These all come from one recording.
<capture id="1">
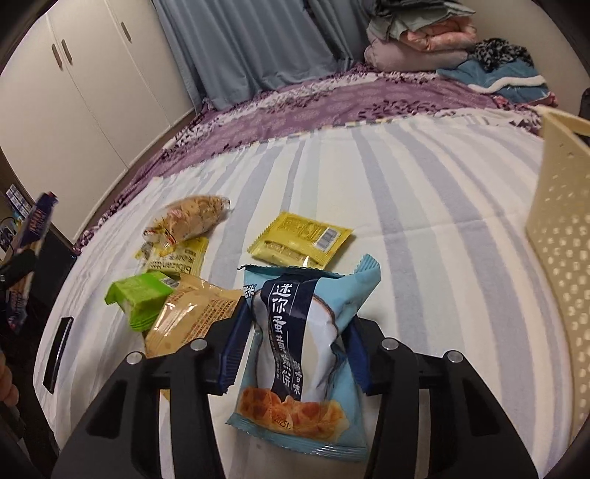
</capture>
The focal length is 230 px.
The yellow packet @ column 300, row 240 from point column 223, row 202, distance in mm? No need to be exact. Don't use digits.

one hundred thirty-two millimetres

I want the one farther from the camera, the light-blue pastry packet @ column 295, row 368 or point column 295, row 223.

point column 295, row 223

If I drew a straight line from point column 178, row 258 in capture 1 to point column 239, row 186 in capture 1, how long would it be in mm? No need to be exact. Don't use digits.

one hundred forty-eight millimetres

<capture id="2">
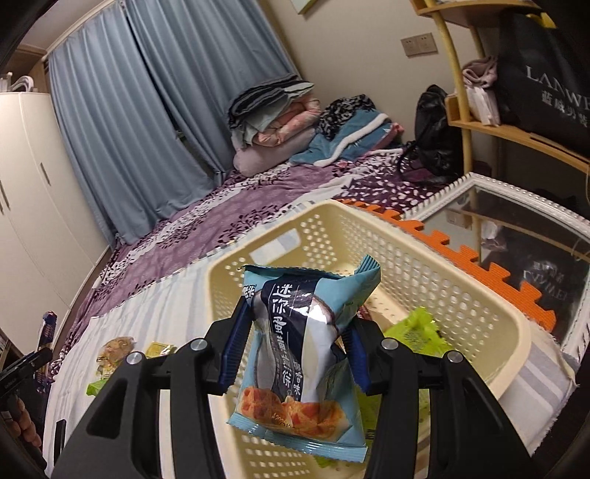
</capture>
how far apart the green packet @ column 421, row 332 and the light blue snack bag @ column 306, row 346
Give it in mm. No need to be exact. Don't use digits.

one hundred twenty-seven millimetres

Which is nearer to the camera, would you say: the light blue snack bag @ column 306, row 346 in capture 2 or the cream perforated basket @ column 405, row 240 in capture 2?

the light blue snack bag

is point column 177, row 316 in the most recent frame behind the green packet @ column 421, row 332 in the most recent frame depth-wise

yep

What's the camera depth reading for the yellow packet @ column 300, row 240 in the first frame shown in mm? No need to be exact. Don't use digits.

one hundred eighty-three millimetres

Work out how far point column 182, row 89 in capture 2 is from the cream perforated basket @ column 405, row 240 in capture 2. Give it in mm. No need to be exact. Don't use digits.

one thousand six hundred seventy-six millimetres

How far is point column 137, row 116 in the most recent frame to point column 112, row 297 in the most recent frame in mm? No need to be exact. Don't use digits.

one thousand one hundred seventy-one millimetres

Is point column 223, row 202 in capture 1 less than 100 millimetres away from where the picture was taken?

nope

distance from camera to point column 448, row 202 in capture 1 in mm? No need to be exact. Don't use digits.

one hundred seventy millimetres

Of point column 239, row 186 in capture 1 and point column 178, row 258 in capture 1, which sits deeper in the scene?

point column 239, row 186 in capture 1

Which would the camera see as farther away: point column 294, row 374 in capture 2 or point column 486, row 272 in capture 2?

point column 486, row 272 in capture 2

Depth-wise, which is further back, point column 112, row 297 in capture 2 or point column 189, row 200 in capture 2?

point column 189, row 200 in capture 2

